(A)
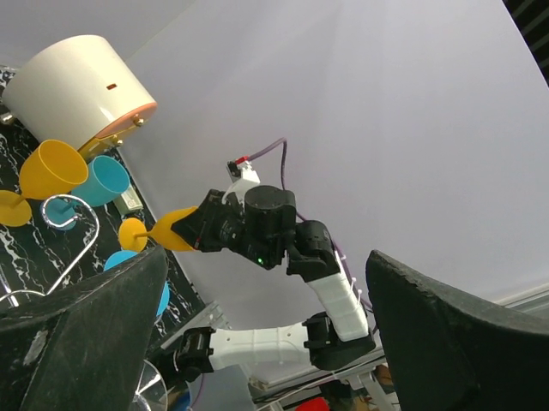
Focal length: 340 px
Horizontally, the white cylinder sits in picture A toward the left.
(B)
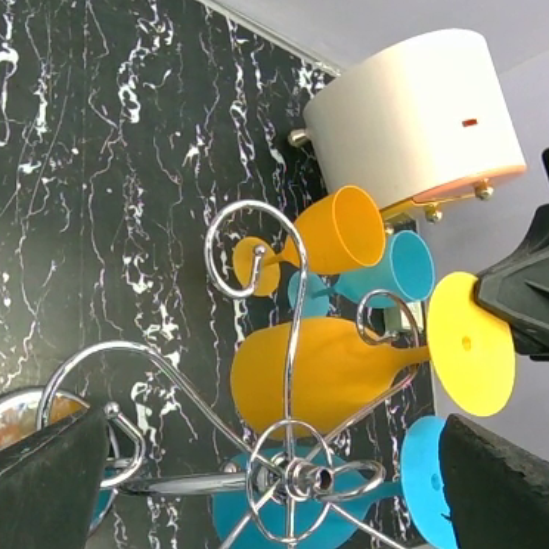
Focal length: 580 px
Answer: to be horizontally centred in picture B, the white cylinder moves left.
